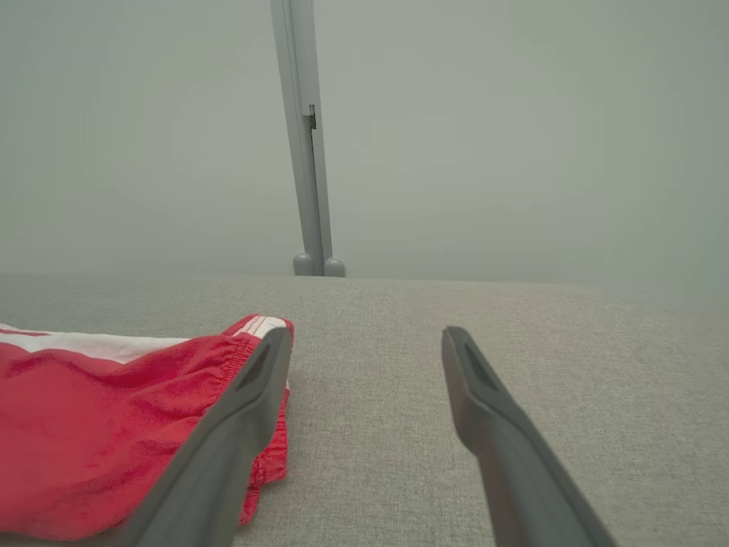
> Quick one: depth of the garment at (40, 441)?
The camera is 19.8 centimetres from the garment at (40, 441).
> Depth check: which is nearer the camera, pixel (693, 235) or pixel (194, 469)?
That's pixel (194, 469).
> Pixel (474, 62) and pixel (383, 236): which is further from the camera?
Pixel (383, 236) is further away.
> depth of pixel (669, 266)
It's roughly 65.6 centimetres from the lens.
